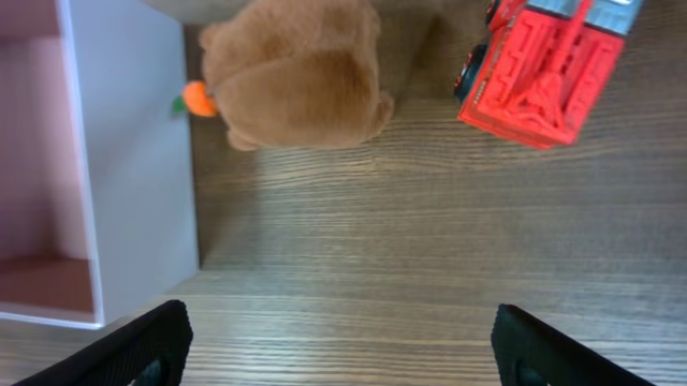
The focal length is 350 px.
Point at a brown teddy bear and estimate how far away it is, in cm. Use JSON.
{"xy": [292, 76], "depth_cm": 15.7}
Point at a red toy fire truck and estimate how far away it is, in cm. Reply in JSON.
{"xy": [535, 75], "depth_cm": 15.1}
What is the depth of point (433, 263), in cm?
24.1
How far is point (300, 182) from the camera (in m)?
0.253
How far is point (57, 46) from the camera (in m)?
0.278
